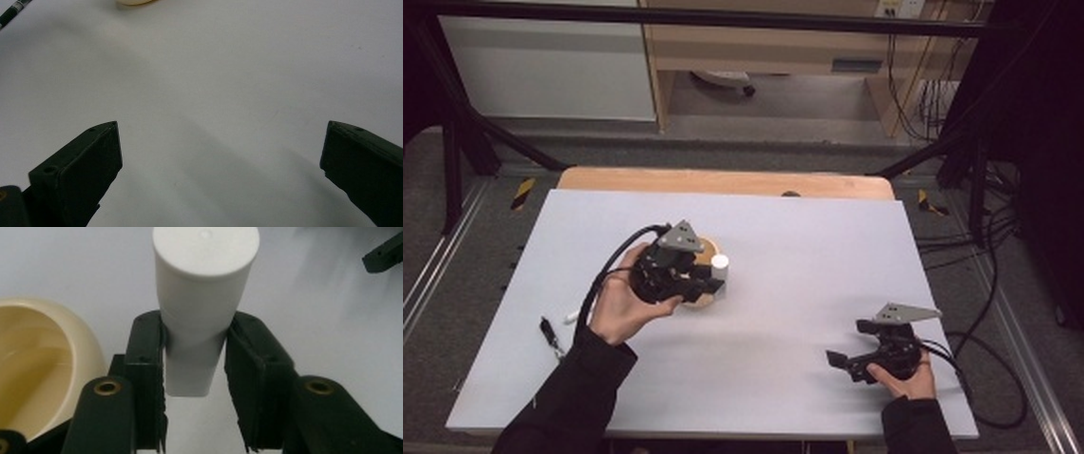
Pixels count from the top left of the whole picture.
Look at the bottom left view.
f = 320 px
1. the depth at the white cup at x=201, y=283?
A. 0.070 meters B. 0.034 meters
A
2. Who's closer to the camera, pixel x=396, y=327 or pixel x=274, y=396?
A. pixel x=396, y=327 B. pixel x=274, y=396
B
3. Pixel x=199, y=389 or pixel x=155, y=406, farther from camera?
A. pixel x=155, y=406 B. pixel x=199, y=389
B
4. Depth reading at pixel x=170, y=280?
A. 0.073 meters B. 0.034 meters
A
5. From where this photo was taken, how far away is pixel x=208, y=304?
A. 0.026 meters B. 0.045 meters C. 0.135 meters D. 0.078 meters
D
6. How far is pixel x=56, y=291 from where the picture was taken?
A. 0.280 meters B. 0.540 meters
A
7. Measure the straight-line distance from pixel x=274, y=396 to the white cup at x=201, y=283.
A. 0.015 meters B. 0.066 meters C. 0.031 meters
C
